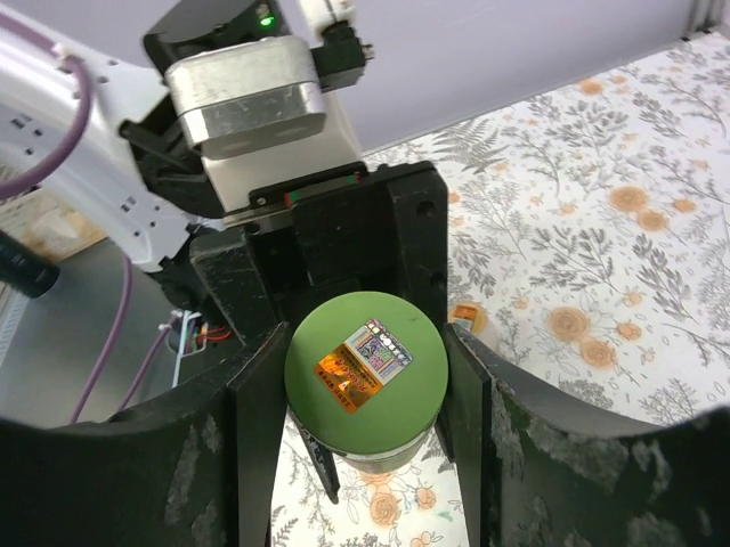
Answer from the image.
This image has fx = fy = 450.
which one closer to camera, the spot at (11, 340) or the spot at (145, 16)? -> the spot at (145, 16)
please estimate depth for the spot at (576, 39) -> approx. 68.6 cm
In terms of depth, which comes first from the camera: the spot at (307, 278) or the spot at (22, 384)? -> the spot at (307, 278)
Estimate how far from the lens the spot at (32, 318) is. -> approx. 74.4 cm
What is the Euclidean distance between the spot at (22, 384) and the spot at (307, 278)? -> approx. 68.3 cm
